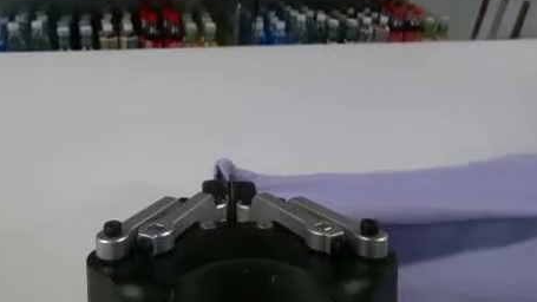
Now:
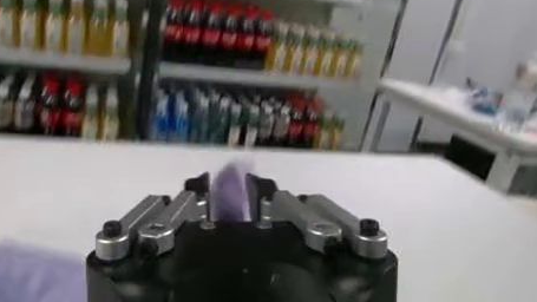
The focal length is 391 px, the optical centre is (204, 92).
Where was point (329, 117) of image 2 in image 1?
[432, 21]
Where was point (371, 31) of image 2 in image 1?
out of view
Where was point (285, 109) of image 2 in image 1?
[383, 18]
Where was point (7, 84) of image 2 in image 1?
[108, 20]
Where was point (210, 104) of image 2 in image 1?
[307, 20]
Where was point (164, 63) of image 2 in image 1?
out of view
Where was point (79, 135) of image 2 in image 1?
hidden
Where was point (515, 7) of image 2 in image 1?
out of view
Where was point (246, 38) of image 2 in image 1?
out of view
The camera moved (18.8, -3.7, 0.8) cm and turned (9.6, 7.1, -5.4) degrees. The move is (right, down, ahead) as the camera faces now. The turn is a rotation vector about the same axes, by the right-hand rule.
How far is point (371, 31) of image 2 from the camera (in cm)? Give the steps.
Same point in image 1: out of view, so can't triangulate
Estimated depth ≈ 163.7 cm
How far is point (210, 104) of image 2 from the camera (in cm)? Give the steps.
Same point in image 1: (307, 20)
Lens distortion: small
With the camera's turn undone = (307, 20) rotated by (-9.6, -7.1, 5.4) degrees = (258, 95)
Shift in x = 258 − 210 = 48 px
Pixels from centre = 258 − 204 = 54 px
Depth = (focal length × move right − pixels from centre × move ahead) / shift = (391 × 18.8 − 54 × 0.8) / 48 = (7350.8 − 43.2) / 48 = 7307.6 / 48 = 152.2 cm
